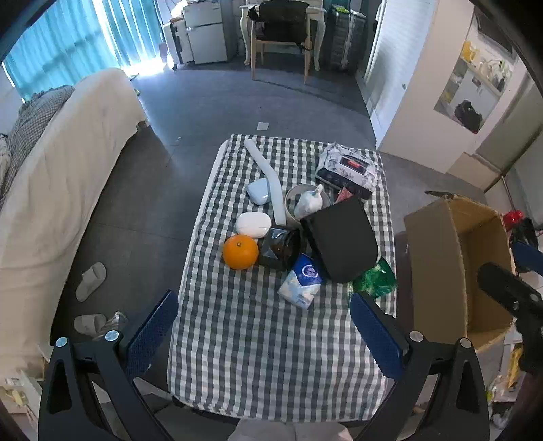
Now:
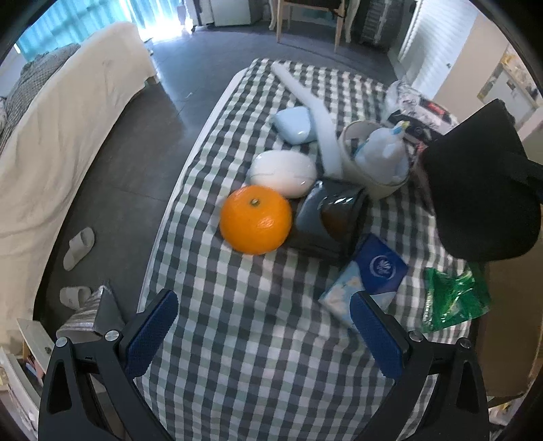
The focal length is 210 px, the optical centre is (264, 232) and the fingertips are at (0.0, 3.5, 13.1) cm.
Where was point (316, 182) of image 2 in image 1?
[270, 228]
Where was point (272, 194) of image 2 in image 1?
[247, 239]
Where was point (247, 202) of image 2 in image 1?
[235, 244]
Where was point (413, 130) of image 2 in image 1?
[333, 180]
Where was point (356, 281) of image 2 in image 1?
[294, 280]
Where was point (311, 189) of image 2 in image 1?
[268, 233]
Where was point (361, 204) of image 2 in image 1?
[290, 240]
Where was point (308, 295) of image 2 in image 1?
[271, 288]
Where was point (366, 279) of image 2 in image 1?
[300, 278]
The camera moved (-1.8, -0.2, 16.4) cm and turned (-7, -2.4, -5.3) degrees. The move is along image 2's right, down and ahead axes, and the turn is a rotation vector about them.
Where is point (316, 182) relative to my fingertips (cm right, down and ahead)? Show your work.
In image 1: (270, 228)
Lens distortion: too large to triangulate
Depth ≈ 17.2 cm
Right of the camera ≈ 4.5 cm
Down from the camera ≈ -4.3 cm
From the fingertips = (right, down, depth) - fingertips = (4.5, -4.3, 17.2) - (0.0, 3.5, 13.1) = (4.5, -7.8, 4.1) cm
Between the fingers? no
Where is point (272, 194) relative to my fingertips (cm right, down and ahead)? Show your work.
In image 1: (247, 239)
Lens distortion: small
Corrected for the turn = (247, 239) rotated by (7, 2.4, 5.3) degrees = (256, 212)
Parallax in y = 212 - 194 = 18 px
Pixels from centre = 212 - 232 = -20 px
Depth = (focal length * move down - pixels from centre * move ahead) / parallax = (210 * (-0.2) - (-20) * 16.4) / 18 = (-42 - (-328)) / 18 = 286 / 18 = 15.9 cm
Right of the camera = (x - centre x) * depth / focal length = (272 - 264) * 15.9 / 210 = 0.6 cm
Down from the camera = (y - centre y) * depth / focal length = (194 - 232) * 15.9 / 210 = -2.9 cm
From the fingertips = (right, down, depth) - fingertips = (0.6, -2.9, 15.9) - (0.0, 3.5, 13.1) = (0.6, -6.4, 2.8) cm
Between the fingers? no
